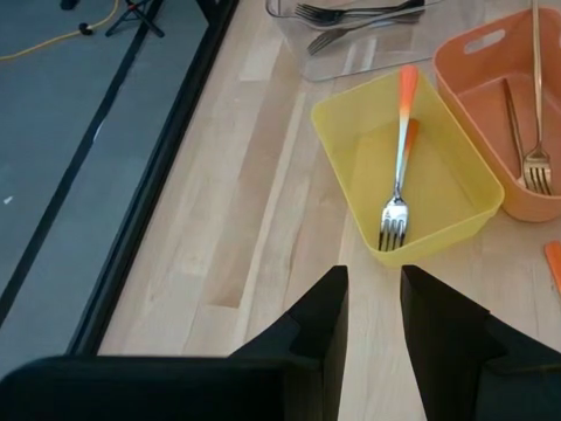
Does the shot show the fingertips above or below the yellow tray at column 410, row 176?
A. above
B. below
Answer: B. below
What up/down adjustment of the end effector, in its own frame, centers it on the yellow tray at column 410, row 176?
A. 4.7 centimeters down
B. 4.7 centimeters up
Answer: A. 4.7 centimeters down
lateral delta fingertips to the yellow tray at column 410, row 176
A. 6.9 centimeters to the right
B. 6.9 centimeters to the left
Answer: A. 6.9 centimeters to the right
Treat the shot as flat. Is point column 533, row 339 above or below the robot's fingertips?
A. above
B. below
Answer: B. below
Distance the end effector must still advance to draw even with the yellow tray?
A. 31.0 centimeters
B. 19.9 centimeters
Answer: A. 31.0 centimeters
